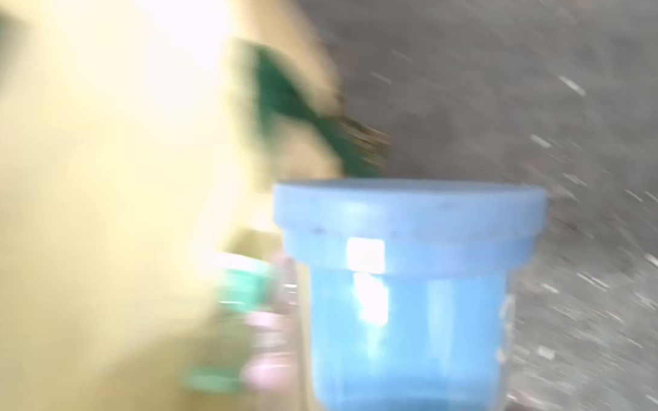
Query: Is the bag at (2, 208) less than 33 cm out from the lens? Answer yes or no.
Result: Yes.
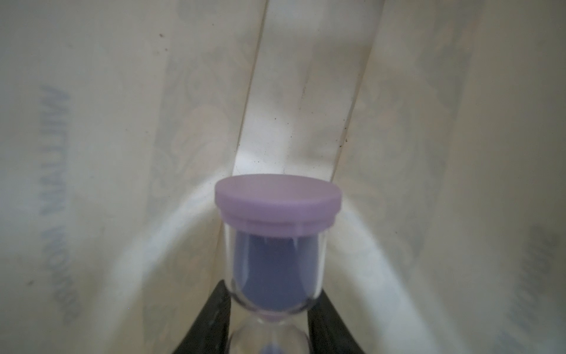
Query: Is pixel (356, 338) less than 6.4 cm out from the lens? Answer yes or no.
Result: No.
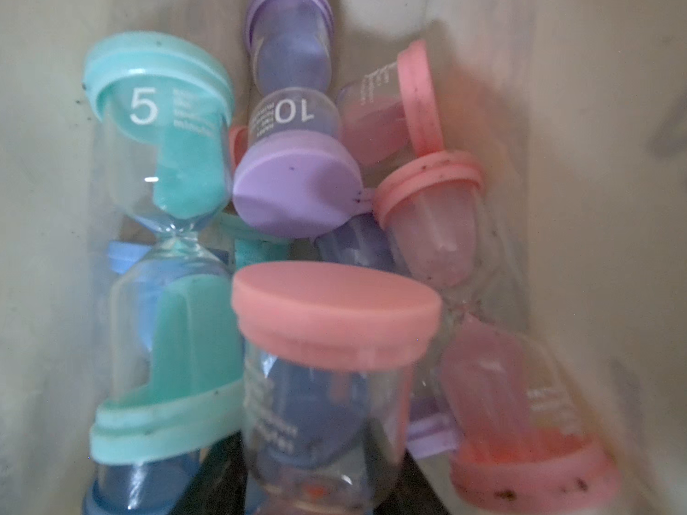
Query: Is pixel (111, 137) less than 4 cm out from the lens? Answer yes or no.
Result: No.
